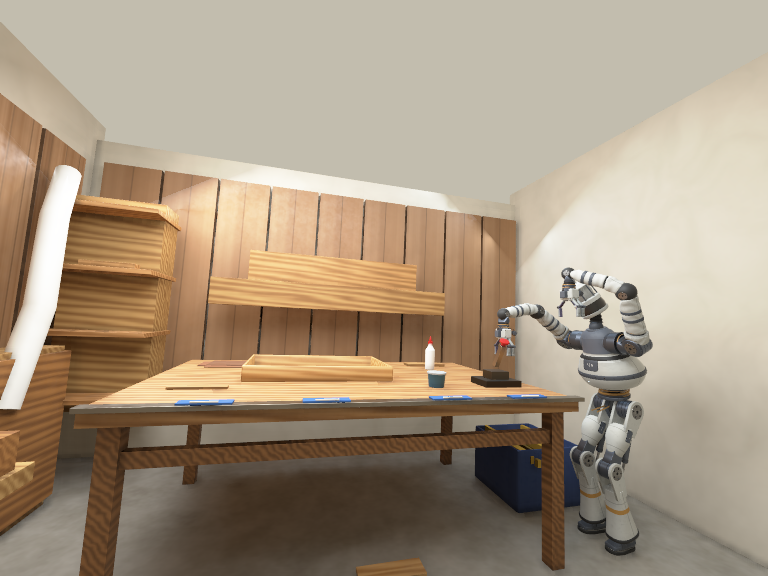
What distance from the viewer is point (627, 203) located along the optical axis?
2.429 m

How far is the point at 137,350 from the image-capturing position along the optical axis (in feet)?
7.289

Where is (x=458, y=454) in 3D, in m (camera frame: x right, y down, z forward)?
(0.639, 1.427, 2.854)

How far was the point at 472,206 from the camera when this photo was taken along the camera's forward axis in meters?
3.541

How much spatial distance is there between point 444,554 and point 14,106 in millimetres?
3262

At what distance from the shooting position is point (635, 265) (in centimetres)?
234.0

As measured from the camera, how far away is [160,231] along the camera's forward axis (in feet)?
7.600

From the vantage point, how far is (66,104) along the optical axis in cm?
230.1

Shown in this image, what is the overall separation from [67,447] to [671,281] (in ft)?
14.244

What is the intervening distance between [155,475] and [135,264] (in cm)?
142.5

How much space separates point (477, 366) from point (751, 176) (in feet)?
7.599

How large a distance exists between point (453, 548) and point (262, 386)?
1241mm

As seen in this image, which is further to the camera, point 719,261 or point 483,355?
point 483,355

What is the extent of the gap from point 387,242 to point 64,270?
92.19 inches

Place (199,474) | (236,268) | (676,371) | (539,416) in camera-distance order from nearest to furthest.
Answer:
(676,371) < (199,474) < (236,268) < (539,416)

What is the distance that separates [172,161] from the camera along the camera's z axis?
2.802 m

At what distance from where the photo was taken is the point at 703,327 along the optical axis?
1.929 metres

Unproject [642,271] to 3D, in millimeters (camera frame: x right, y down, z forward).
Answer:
(1777, -113, 2290)

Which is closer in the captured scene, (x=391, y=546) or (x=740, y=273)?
(x=391, y=546)

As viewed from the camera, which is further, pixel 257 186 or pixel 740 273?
pixel 257 186

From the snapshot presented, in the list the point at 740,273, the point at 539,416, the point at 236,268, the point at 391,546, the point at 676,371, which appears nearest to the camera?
the point at 391,546

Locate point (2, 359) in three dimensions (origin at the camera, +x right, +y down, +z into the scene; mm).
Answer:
(-1758, 329, 1534)

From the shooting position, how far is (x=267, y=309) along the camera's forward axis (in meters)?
2.844
